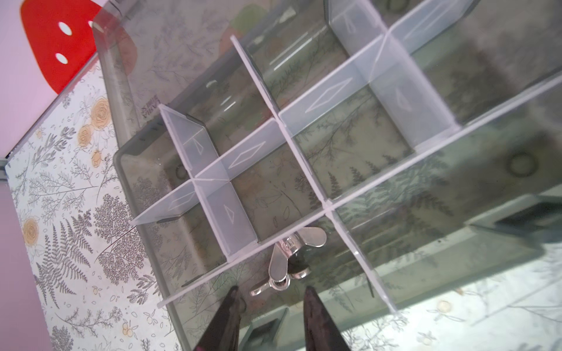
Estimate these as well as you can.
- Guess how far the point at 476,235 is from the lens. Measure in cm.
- Its depth is about 13.7 cm.
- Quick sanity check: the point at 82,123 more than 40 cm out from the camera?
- no
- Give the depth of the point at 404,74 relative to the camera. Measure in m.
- 0.108 m, roughly.
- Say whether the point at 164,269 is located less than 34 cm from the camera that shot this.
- yes
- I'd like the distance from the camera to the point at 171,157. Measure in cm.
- That's 22.1 cm.
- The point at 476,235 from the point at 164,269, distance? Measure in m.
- About 0.240 m.
